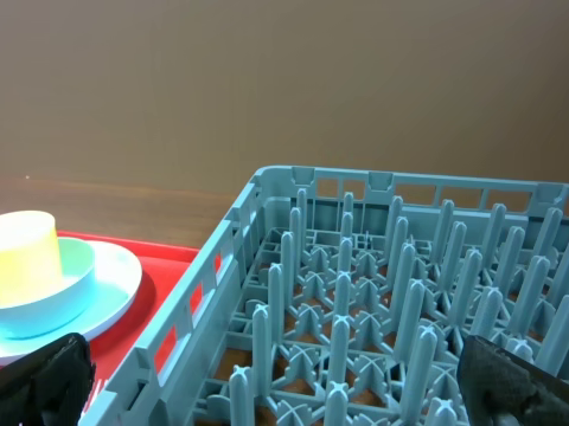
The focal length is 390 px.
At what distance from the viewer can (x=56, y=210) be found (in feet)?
1.97

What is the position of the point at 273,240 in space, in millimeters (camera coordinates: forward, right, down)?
(486, -14, 35)

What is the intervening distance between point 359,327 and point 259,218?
0.18 meters

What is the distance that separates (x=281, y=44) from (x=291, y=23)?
0.03 meters

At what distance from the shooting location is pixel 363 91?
55.5 cm

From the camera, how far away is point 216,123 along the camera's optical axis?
0.61m

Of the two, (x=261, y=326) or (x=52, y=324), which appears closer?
(x=261, y=326)

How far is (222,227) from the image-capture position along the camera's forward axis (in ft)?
1.10

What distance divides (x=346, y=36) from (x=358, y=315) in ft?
1.25

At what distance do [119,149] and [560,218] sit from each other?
651 millimetres

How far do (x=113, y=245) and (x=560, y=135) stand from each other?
60.8cm

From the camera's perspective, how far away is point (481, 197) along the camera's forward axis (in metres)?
0.46

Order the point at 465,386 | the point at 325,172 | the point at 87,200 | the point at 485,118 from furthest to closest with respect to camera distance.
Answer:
the point at 87,200 > the point at 485,118 > the point at 325,172 > the point at 465,386

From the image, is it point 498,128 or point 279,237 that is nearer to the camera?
point 279,237

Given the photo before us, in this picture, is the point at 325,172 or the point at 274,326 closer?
the point at 274,326

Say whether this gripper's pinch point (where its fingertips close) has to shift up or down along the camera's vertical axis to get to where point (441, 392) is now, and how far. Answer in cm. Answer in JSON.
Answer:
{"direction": "down", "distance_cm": 9.2}

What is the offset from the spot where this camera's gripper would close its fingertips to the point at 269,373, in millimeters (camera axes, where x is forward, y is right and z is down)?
(184, -8, 82)

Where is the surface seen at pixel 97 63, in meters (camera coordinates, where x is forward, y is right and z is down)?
(0.608, -0.302, -0.242)

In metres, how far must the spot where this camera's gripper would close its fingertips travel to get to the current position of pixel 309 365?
0.22

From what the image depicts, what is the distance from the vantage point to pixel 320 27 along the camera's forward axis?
0.53 m

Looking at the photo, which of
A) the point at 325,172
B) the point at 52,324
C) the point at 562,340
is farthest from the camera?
the point at 325,172

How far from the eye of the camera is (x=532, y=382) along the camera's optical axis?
7.0 centimetres

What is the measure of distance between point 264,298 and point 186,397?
14.4 cm

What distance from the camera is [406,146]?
1.893 feet

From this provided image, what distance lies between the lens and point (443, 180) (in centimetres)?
45.9

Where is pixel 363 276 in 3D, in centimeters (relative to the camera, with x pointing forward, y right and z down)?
(41.7, 8.5, 6.8)

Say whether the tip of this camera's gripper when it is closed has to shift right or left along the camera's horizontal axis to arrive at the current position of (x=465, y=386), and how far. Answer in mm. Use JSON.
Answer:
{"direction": "right", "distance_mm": 46}
